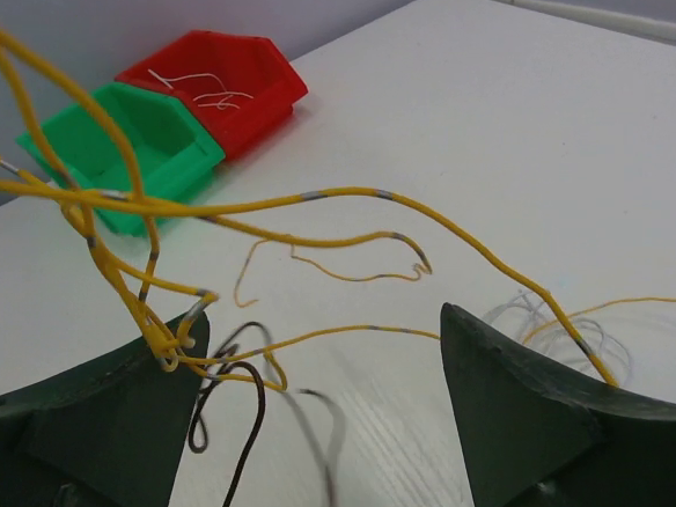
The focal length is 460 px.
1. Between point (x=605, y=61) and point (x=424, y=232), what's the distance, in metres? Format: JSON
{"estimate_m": 0.272}
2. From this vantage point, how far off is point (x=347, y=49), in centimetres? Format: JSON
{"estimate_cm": 59.6}
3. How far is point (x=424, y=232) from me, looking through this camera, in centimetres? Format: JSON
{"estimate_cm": 34.2}
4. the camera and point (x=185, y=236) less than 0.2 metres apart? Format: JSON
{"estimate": false}
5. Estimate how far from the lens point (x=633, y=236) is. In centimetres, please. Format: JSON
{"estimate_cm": 29.3}
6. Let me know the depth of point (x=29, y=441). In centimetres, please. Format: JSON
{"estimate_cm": 6.3}
